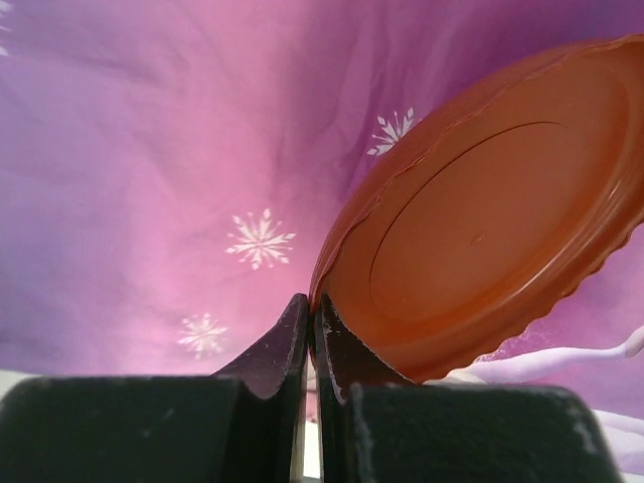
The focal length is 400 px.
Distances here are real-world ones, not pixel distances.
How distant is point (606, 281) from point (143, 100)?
297 mm

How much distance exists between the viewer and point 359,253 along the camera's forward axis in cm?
14.5

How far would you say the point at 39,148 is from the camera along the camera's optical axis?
0.719 ft

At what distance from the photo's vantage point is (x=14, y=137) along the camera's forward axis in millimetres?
217

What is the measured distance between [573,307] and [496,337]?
10.1 centimetres

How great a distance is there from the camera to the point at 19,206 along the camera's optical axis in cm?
23.6

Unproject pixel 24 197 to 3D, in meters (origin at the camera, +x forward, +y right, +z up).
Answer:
(0.233, -0.178, 0.028)

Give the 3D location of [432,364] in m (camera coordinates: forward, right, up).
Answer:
(0.191, 0.054, -0.058)

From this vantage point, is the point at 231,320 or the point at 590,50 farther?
the point at 231,320

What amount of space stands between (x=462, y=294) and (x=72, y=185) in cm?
22.3

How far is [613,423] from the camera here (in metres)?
0.304

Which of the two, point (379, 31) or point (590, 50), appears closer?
point (590, 50)

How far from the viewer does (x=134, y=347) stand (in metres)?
0.282

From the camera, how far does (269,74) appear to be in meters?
0.198

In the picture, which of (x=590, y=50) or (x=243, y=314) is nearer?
(x=590, y=50)

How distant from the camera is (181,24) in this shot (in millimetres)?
192

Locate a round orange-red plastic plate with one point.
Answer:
(483, 211)

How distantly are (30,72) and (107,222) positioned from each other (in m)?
0.086
